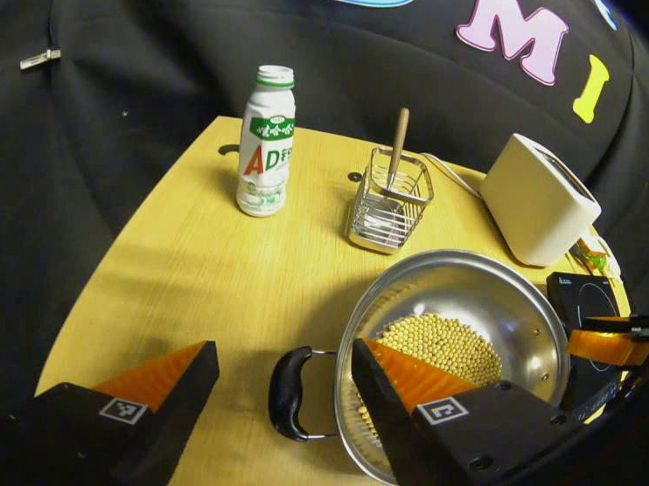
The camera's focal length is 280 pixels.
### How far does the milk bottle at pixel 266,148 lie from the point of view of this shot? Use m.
0.281 meters

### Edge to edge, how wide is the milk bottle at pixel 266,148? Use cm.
5.5 centimeters

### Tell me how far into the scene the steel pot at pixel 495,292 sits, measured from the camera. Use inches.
9.9 inches

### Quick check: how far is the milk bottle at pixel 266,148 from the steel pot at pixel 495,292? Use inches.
12.5 inches

